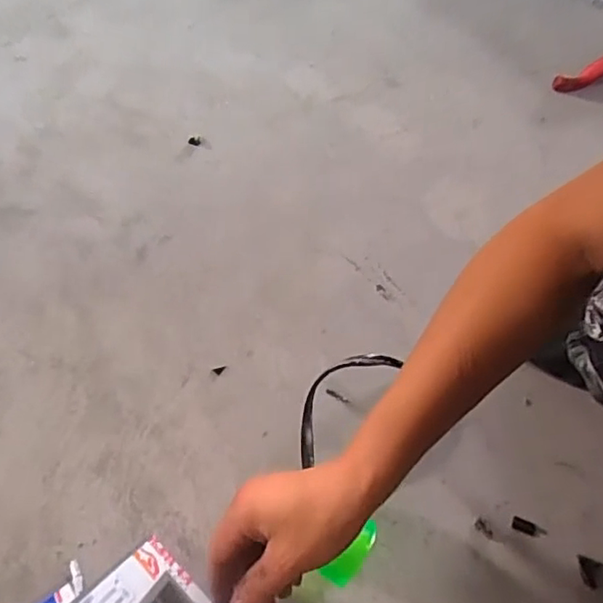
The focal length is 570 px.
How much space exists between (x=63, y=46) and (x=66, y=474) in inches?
19.21

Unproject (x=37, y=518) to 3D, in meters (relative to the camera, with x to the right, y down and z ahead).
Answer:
(-0.244, 0.198, 0.529)

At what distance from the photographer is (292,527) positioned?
0.38m

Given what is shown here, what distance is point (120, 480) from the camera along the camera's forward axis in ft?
1.77

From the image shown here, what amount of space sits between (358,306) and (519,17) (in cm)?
42.4

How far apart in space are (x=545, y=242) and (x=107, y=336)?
0.41 meters

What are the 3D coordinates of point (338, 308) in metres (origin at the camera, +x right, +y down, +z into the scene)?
(0.038, 0.006, 0.601)

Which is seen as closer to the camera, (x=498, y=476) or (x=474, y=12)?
(x=498, y=476)

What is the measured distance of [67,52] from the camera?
0.65 meters

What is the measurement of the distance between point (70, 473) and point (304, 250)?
1.038 ft

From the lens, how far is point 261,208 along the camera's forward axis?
24.24 inches

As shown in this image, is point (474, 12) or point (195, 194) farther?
point (474, 12)

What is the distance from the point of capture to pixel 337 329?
59.4cm

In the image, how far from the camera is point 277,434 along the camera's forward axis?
566 mm

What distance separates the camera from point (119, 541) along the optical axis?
20.73 inches

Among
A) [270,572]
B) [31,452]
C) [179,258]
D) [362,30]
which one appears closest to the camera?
[270,572]

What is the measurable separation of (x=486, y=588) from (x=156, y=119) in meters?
0.58

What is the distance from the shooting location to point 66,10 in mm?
675

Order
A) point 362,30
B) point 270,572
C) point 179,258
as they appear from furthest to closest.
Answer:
point 362,30
point 179,258
point 270,572

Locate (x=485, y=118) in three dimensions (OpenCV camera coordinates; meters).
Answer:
(0.215, -0.215, 0.665)

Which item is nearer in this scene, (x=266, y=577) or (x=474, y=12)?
(x=266, y=577)

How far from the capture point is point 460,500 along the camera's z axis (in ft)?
1.84

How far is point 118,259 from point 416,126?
1.214 feet
